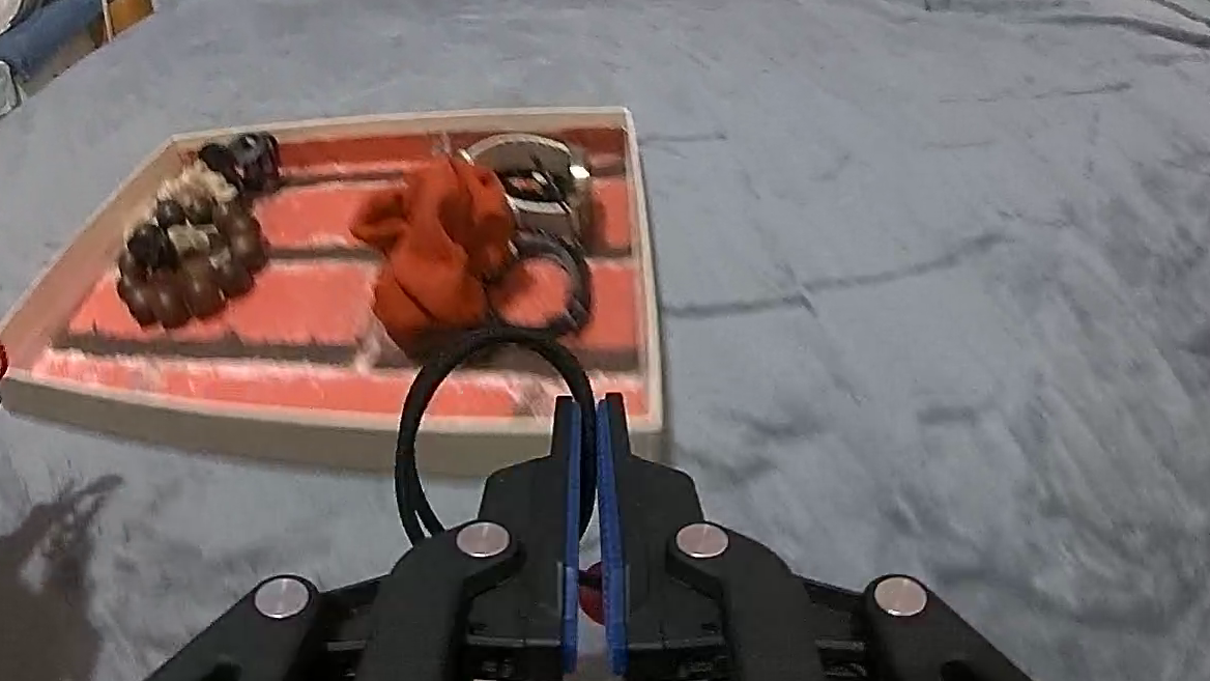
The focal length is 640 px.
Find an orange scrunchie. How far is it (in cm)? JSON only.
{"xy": [443, 231], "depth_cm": 23.5}
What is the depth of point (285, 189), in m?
0.385
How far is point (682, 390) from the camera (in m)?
0.252
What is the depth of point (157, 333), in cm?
27.9
